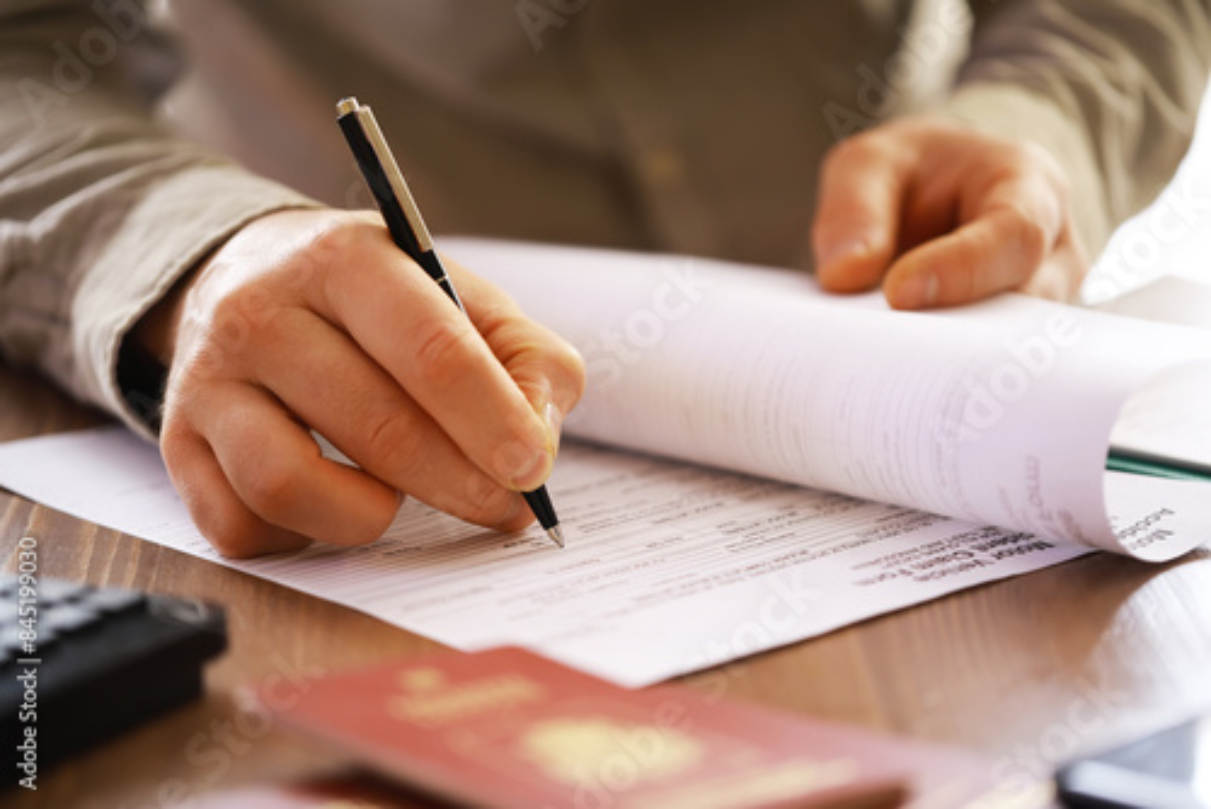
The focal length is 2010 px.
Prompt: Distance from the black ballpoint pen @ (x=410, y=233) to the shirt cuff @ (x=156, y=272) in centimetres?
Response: Around 10.7 cm, point to point.

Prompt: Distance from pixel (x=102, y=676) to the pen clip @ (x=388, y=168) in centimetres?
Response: Around 16.1 cm, point to point.

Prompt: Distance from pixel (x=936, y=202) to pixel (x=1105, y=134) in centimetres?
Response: Around 16.5 cm, point to point.

